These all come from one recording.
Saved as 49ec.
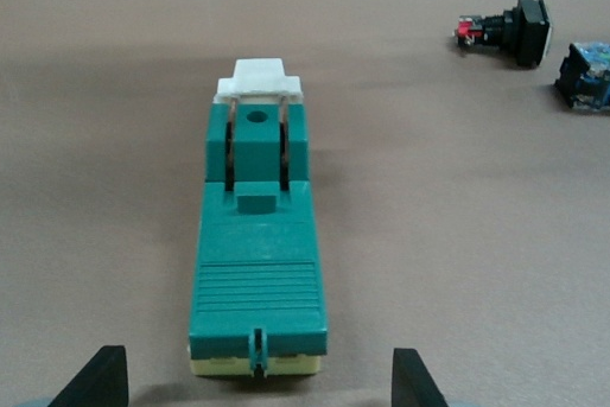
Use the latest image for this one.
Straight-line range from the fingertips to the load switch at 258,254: 4 centimeters.
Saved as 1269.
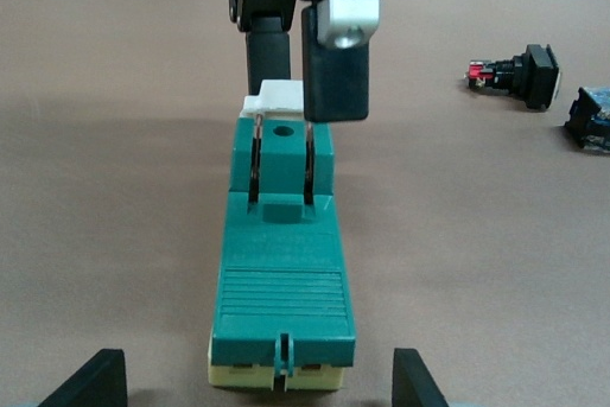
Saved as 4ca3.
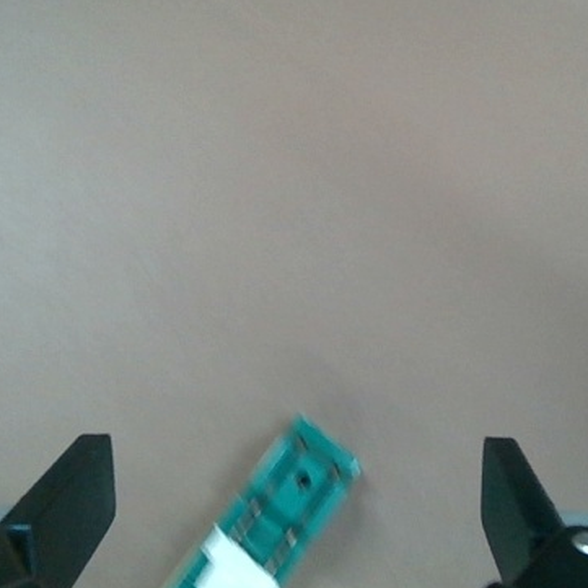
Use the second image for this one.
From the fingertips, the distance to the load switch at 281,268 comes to 4 centimeters.
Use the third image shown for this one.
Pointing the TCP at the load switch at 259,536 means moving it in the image down.
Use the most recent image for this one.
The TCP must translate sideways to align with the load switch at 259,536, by 3 centimeters left.
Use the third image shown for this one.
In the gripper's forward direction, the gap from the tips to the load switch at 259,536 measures 13 centimeters.
